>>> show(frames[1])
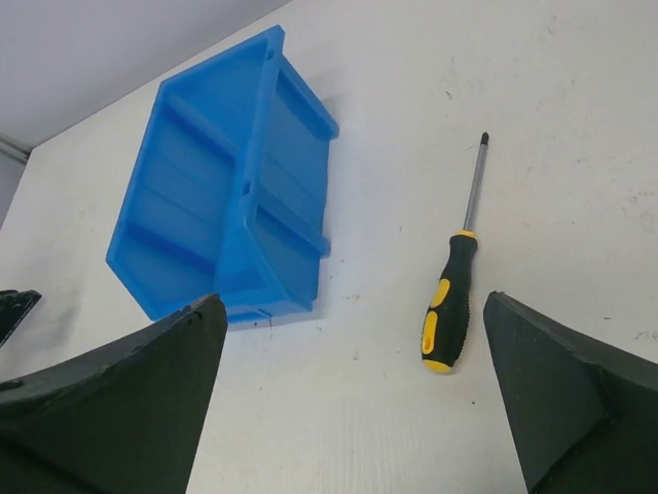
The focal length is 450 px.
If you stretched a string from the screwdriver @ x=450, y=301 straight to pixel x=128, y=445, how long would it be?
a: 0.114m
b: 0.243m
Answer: b
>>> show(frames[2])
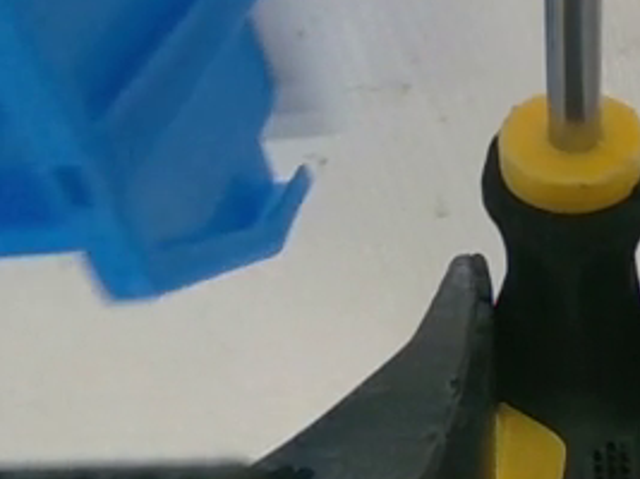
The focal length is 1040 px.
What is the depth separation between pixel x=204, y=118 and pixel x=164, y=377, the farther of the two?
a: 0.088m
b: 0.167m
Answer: b
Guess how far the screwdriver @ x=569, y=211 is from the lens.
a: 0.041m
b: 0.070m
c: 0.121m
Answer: c
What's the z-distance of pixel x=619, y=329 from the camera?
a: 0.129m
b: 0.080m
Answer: a
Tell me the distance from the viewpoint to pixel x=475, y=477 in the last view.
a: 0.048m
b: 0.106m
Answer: b
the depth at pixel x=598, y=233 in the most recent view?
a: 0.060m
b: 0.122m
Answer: b
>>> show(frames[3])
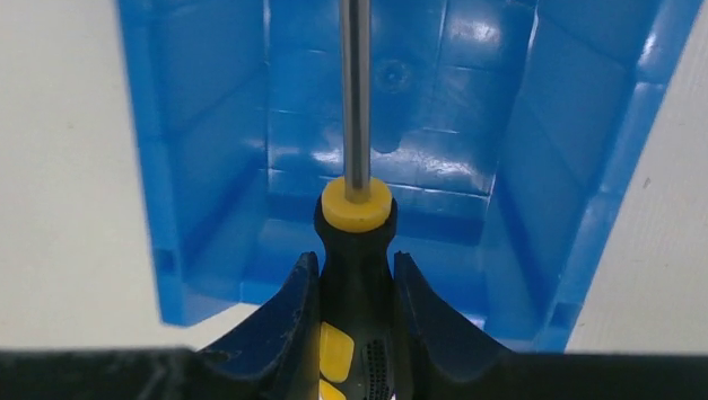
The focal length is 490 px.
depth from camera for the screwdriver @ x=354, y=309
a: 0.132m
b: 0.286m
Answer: a
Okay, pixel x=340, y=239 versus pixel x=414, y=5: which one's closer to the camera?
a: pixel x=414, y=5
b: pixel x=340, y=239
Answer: b
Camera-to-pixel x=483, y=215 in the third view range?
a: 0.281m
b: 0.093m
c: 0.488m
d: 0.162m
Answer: a
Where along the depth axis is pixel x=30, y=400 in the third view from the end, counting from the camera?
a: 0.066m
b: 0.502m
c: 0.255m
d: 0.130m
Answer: a
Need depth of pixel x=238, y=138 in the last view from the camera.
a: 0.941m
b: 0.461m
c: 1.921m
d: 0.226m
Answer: d
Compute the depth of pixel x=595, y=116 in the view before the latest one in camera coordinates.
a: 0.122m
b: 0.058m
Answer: a
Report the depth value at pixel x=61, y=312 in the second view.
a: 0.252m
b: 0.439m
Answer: b
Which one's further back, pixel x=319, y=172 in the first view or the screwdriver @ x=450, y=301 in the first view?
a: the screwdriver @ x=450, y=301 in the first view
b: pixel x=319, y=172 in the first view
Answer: b
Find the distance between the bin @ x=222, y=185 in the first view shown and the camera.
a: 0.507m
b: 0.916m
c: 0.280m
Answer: a
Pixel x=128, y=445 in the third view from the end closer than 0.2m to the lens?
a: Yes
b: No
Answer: a
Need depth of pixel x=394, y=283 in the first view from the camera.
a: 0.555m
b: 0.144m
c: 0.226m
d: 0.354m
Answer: d
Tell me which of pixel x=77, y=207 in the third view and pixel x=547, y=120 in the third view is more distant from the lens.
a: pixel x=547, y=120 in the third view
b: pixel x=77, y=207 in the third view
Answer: b
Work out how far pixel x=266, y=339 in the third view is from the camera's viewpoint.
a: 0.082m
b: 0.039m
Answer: a
